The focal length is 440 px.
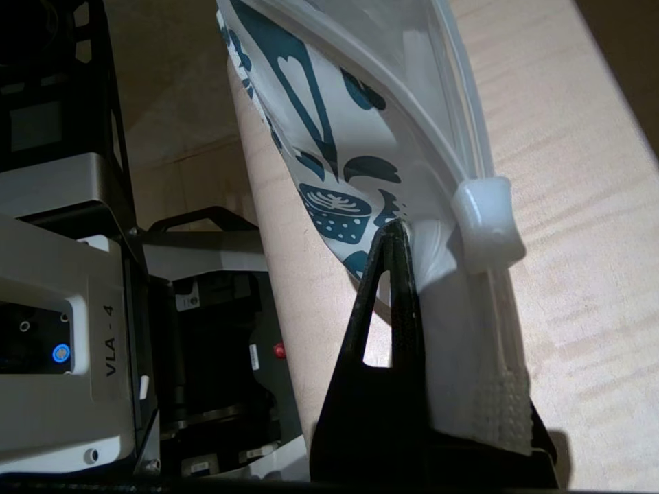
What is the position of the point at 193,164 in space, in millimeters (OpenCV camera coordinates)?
(-341, -210, 1162)

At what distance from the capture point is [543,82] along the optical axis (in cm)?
23.1

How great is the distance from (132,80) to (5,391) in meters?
1.22

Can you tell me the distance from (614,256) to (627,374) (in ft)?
0.18

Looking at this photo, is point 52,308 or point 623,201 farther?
point 52,308

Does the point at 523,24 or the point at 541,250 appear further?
the point at 523,24

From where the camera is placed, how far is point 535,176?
21.9cm

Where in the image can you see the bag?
[321, 144]

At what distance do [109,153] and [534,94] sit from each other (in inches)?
15.61

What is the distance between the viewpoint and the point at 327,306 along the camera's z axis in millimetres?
225

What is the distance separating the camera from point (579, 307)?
19.8cm

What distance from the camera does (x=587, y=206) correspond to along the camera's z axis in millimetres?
209

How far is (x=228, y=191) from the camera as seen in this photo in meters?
1.11

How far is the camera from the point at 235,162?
3.731 feet

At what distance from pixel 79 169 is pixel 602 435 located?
46.3cm

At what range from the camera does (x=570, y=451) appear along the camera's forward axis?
0.604 ft

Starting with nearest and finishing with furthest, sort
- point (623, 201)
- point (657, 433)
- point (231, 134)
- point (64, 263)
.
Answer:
point (657, 433)
point (623, 201)
point (64, 263)
point (231, 134)

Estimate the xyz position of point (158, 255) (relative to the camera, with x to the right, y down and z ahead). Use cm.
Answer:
(-30.2, 1.5, 82.4)

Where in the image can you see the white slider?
(487, 224)
